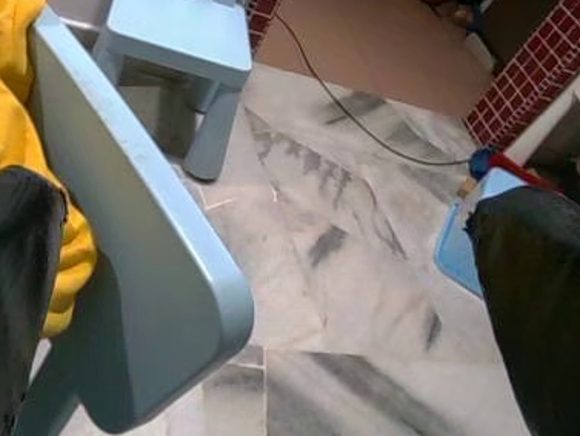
Q: Along the camera's viewing axis, how much farther is the spot at pixel (373,378) than the spot at pixel (222,310)?
A: My estimate is 834 mm.
Q: depth from camera for the spot at pixel (334,261)
A: Roughly 1342 mm from the viewpoint.
Q: Tell me whether the spot at pixel (273,276) is closer to the camera than the spot at pixel (496,267).
A: no
Q: How far from the camera would you say the spot at pixel (299,409) is?
A: It's 1086 mm away.
Q: So how far away from us is the spot at pixel (403,390) in this picture?
A: I'd estimate 1209 mm.
